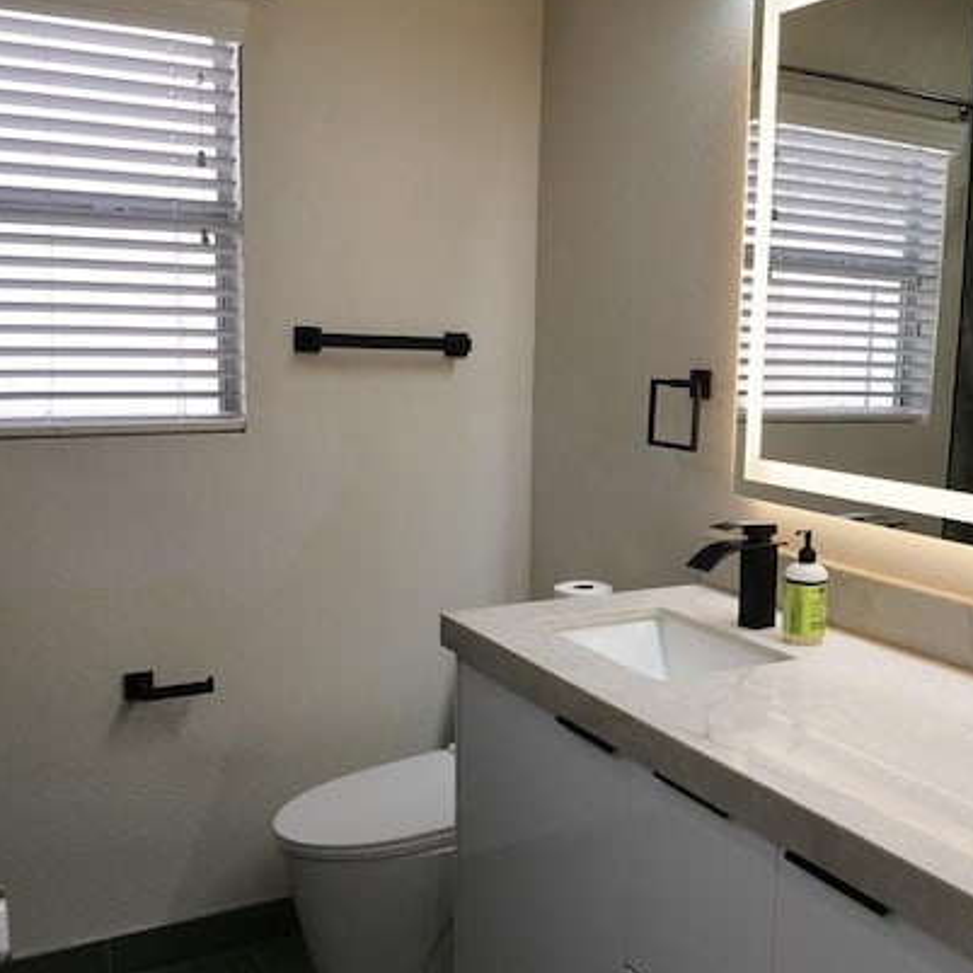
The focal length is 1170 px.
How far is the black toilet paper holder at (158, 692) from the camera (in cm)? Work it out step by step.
Edges: (121, 688), (215, 682)
True size ≈ 19.7 cm
Size in pixels = √((215 - 121)² + (688 - 682)²) = 94 px
Depth = focal length × true size / size in pixels = 1170 × 19.7 / 94 = 245.2 cm
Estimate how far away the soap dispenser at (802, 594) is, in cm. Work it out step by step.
Edges: (807, 529), (803, 645)
True size ≈ 18.3 cm
Size in pixels = √((807 - 803)² + (645 - 529)²) = 116 px
Depth = focal length × true size / size in pixels = 1170 × 18.3 / 116 = 184.6 cm
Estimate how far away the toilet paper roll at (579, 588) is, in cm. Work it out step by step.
Edges: (553, 589), (613, 589)
True size ≈ 11.9 cm
Size in pixels = 613 - 553 = 60 px
Depth = focal length × true size / size in pixels = 1170 × 11.9 / 60 = 232.1 cm
